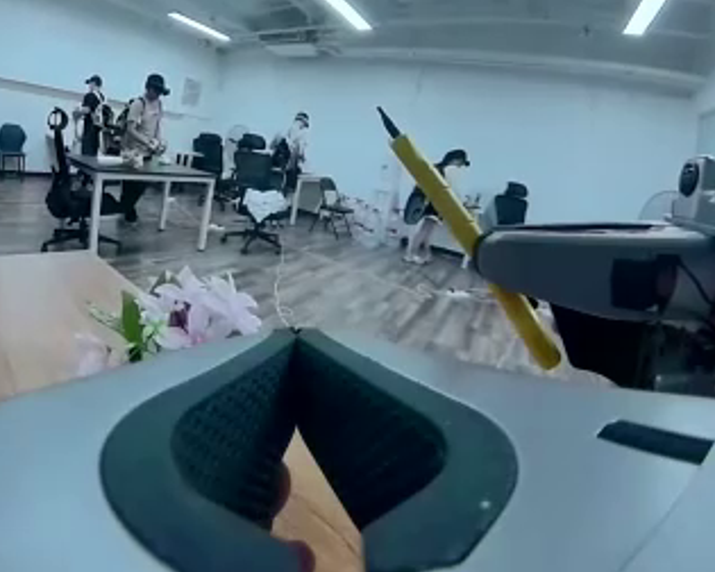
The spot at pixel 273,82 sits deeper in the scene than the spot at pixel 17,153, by 2.0 m.
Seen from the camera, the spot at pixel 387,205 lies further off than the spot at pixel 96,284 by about 4.5 m.
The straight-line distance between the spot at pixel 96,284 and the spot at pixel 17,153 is 5.5 m.
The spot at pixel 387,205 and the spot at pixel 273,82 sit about 3.2 m from each other.
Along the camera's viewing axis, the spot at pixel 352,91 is 5.0 m out.
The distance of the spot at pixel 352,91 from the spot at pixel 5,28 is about 5.6 m.
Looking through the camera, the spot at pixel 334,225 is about 5.3 m away.
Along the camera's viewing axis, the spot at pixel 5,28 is 2.3 m out.
